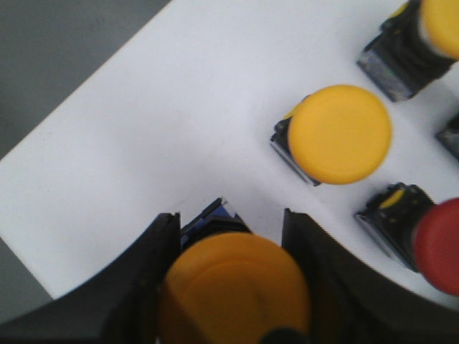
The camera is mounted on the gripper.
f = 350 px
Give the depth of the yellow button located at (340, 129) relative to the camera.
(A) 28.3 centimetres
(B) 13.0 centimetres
B
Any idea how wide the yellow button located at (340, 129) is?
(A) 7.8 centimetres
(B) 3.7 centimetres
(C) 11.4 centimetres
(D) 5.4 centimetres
B
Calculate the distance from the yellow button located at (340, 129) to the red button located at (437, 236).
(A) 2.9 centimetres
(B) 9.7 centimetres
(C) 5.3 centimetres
C
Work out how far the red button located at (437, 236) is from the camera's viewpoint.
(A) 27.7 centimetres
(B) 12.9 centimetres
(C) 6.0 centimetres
B
